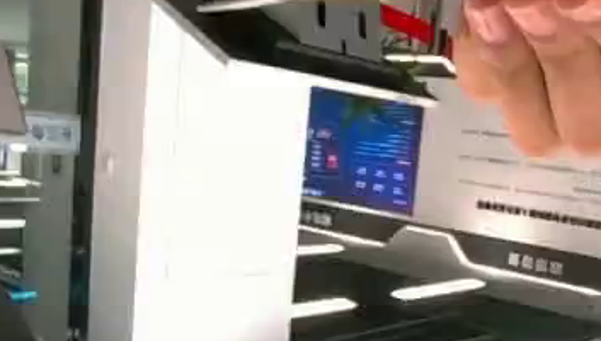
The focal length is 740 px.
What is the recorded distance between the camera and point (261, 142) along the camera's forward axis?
2.76m

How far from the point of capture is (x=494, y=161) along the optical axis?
4.33 metres

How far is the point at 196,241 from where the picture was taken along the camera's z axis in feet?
8.69

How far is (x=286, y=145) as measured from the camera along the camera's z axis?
111.34 inches

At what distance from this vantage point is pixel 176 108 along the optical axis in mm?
2565

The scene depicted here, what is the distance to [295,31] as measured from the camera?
1.15 m

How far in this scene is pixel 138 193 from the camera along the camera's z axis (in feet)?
8.28

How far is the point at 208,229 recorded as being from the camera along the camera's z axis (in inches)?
105.23

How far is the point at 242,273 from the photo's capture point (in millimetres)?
2767
